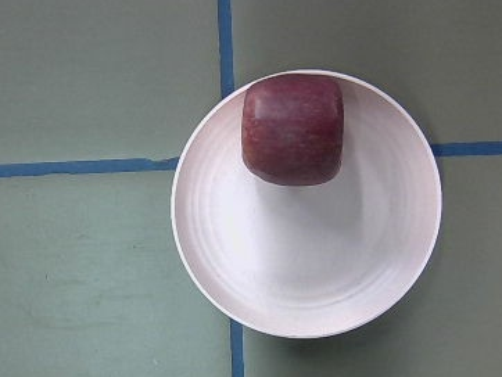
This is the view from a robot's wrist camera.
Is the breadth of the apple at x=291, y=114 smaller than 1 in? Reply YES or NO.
NO.
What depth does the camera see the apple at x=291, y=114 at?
Around 40.8 cm.
